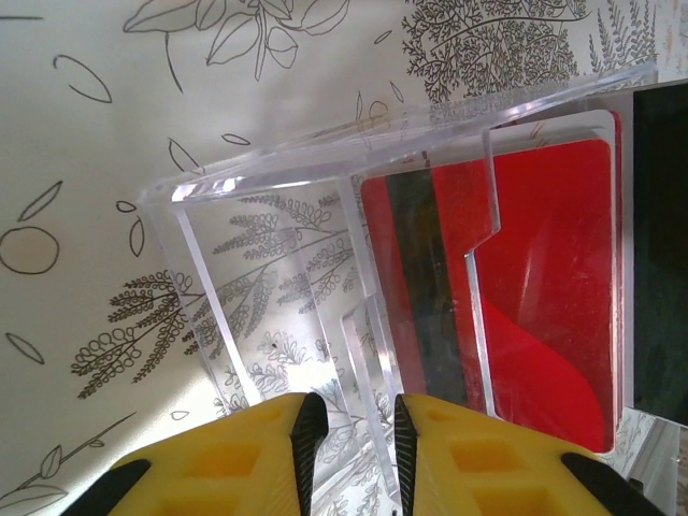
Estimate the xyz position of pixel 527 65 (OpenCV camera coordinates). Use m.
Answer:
(0.082, -0.089, 0.190)

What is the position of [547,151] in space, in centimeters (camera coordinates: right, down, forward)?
(4.4, -2.4, 9.2)

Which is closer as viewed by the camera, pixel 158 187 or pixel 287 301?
pixel 158 187

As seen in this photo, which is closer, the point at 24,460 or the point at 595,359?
the point at 24,460

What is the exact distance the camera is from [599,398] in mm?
109

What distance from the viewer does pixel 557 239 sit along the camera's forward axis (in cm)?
9.8

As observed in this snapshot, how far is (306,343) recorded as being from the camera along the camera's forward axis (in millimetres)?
122

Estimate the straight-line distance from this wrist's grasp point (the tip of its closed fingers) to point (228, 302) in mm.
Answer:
41

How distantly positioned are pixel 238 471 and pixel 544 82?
214mm

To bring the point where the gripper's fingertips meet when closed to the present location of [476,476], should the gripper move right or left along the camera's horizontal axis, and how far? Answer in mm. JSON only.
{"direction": "right", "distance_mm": 16}

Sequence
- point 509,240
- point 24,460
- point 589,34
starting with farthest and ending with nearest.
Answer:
point 589,34
point 509,240
point 24,460

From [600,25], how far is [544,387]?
9.15 inches

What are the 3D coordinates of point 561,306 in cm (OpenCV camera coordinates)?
(5.3, 1.2, 10.3)

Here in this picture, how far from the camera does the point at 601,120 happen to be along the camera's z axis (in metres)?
0.091

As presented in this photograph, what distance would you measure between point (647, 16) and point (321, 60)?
30.5cm

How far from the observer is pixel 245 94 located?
0.334ft

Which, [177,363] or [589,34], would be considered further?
[589,34]

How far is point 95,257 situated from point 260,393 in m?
0.055

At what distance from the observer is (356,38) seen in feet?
0.402

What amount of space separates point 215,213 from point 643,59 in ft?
1.113

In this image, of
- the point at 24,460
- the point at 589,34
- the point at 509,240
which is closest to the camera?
the point at 24,460

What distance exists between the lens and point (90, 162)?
0.269 ft

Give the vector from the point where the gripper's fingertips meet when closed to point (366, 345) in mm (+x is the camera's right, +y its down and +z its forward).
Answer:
(4, -6, 44)

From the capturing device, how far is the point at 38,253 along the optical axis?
0.078 metres

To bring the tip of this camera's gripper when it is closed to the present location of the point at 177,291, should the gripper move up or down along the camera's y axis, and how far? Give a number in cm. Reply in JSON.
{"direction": "up", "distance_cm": 2.7}

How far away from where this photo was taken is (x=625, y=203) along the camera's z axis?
10.4cm
